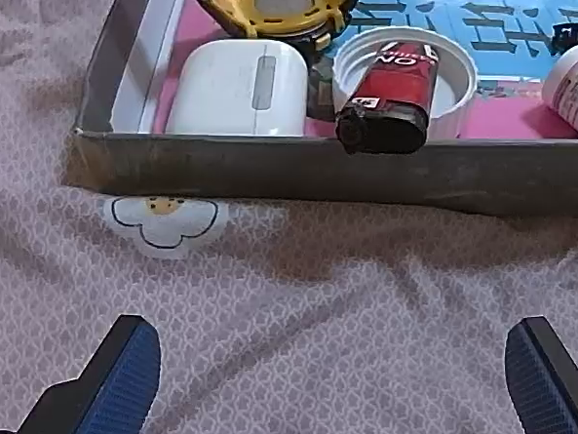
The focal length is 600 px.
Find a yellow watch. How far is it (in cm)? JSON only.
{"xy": [286, 4], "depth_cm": 22.9}
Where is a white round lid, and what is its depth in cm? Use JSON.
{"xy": [451, 77], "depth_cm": 21.1}
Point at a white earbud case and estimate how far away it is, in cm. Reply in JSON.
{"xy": [239, 87], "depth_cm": 19.0}
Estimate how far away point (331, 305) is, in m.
0.177
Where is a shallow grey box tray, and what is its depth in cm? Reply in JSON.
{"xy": [466, 173], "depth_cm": 17.6}
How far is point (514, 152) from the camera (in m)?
0.169
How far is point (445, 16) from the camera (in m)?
0.254
